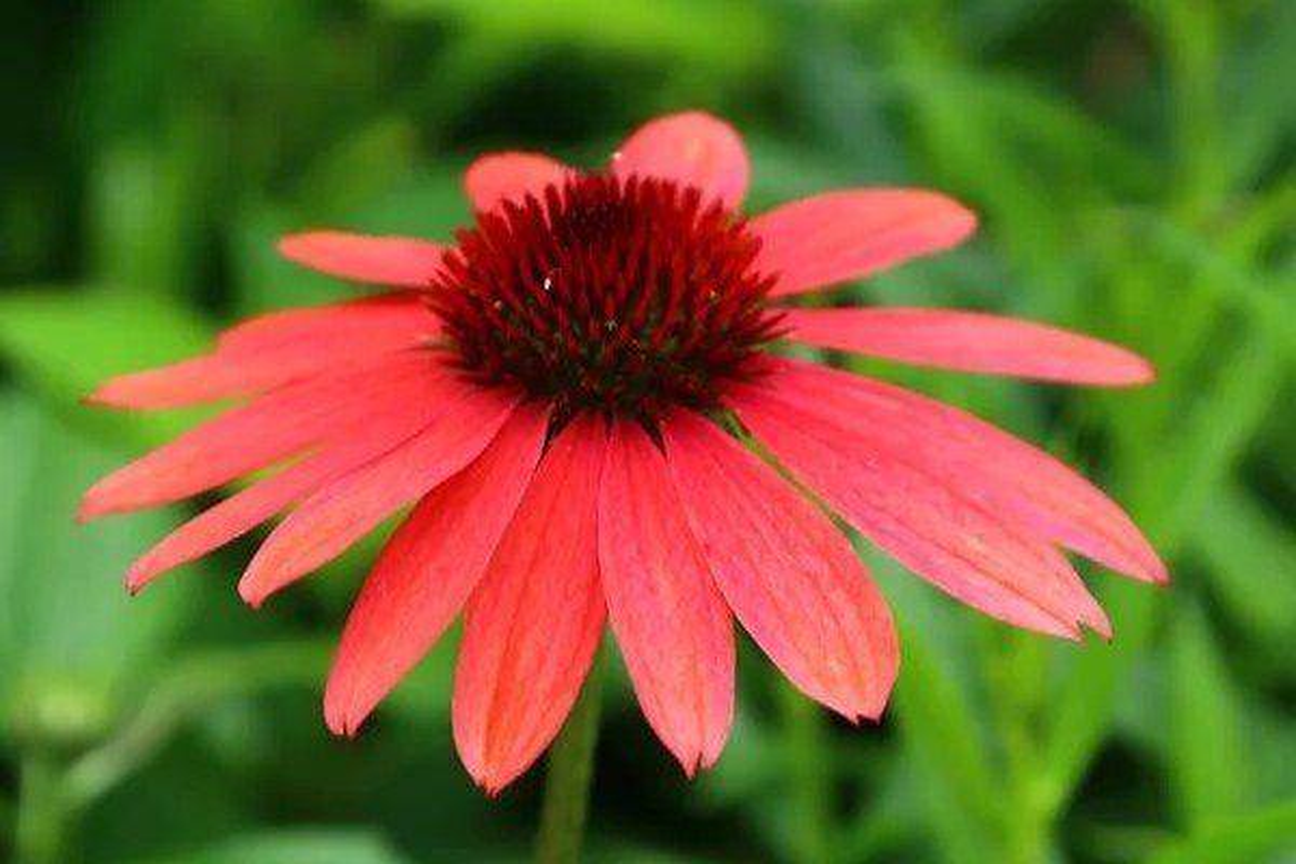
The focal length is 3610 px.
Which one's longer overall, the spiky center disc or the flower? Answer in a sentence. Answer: Taking the spiky center disc and the flower at their real sizes, the bigger is the flower.
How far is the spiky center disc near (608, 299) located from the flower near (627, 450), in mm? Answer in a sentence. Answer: The real-world distance between the spiky center disc near (608, 299) and the flower near (627, 450) is approximately 23 millimetres.
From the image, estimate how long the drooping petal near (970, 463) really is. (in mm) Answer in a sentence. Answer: Tip to tip, the drooping petal near (970, 463) measures about 39 millimetres.
